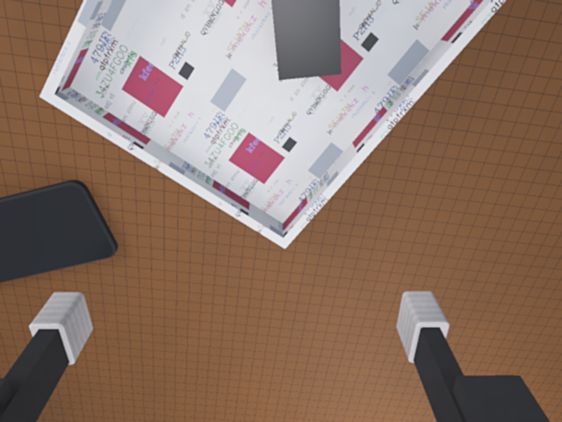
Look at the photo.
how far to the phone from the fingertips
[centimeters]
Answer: 24.3
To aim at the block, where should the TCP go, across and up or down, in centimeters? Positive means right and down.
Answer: 2.8, -7.6
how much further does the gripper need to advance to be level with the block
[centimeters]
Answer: 13.2
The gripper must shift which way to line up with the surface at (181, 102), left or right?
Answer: left
